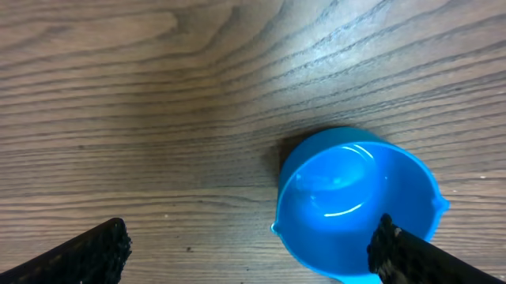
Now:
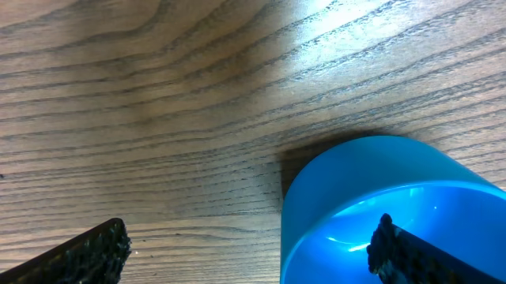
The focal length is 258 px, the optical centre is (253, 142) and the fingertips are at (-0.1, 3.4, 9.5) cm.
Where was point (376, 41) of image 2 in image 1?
[343, 68]
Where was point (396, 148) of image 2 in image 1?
[359, 140]
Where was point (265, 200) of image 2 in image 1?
[267, 176]
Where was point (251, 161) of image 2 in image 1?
[259, 144]
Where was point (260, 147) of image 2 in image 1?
[266, 134]
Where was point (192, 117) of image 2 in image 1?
[222, 110]
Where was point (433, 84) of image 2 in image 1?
[380, 97]
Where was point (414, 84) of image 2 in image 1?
[368, 96]
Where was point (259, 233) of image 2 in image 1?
[261, 202]
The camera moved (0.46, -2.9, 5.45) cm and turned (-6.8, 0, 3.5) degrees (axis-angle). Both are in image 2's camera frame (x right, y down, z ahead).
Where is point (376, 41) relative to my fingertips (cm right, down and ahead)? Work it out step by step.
Match in image 1: (343, 68)
Lens distortion: small
With the camera's turn undone = (343, 68) rotated by (6.8, 0, -3.5) degrees = (341, 28)
Parallax in x = 341 - 376 = -35 px
Pixels from centre = 341 - 253 = 88 px
Depth = (focal length * move right - pixels from centre * move ahead) / parallax = (258 * 0.46 - 88 * 5.45) / (-35) = (118.68 - 479.6) / (-35) = -360.92 / (-35) = 10.3 cm
Right of the camera = (x - centre x) * depth / focal length = (376 - 253) * 10.3 / 258 = 4.9 cm
Down from the camera = (y - centre y) * depth / focal length = (41 - 142) * 10.3 / 258 = -4.0 cm
From the fingertips = (right, down, depth) - fingertips = (4.9, -4.0, 10.3) - (-0.1, 3.4, 9.5) = (5.0, -7.4, 0.8) cm
If I closed now, would that point be between the fingertips? no
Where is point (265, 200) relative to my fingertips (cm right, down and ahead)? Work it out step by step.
Match in image 1: (267, 176)
Lens distortion: small
With the camera's turn undone = (267, 176) rotated by (6.8, 0, -3.5) degrees = (268, 144)
Parallax in y = 144 - 200 = -56 px
Pixels from centre = 144 - 142 = 2 px
Depth = (focal length * move down - pixels from centre * move ahead) / parallax = (258 * (-2.9) - 2 * 5.45) / (-56) = (-748.2 - 10.9) / (-56) = -759.1 / (-56) = 13.6 cm
Right of the camera = (x - centre x) * depth / focal length = (265 - 253) * 13.6 / 258 = 0.6 cm
Down from the camera = (y - centre y) * depth / focal length = (200 - 142) * 13.6 / 258 = 3.1 cm
From the fingertips = (right, down, depth) - fingertips = (0.6, 3.1, 13.6) - (-0.1, 3.4, 9.5) = (0.7, -0.3, 4.1) cm
If I closed now, would that point be between the fingertips? no
